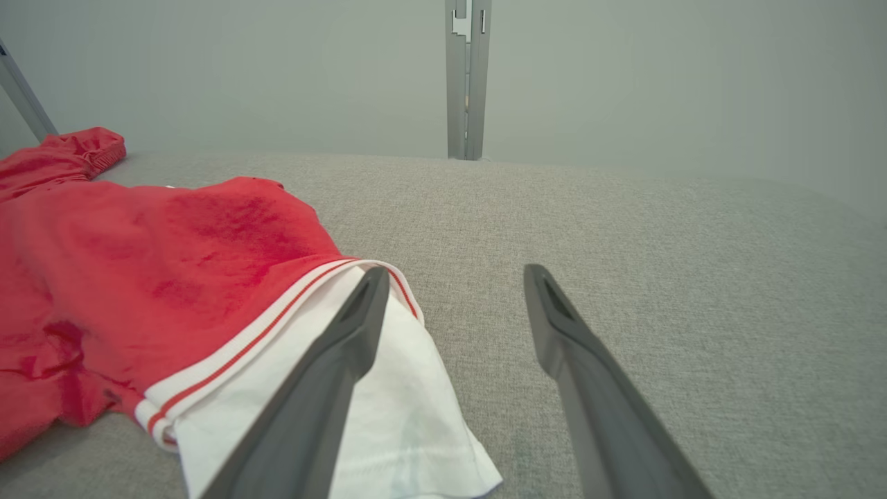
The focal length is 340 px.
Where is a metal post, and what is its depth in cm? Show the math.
Pixel: (468, 76)
Edge pixels: (446, 80), (486, 80)
Size in pixels = 486 − 446 = 40 px
True size ≈ 7.6 cm
Distance from the camera = focal length × true size ÷ size in pixels = 340 × 7.6 ÷ 40 = 64.6 cm
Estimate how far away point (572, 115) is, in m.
0.65
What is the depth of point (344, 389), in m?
0.07
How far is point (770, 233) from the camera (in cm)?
28.2
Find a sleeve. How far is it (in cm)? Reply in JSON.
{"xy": [388, 416], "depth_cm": 14.6}
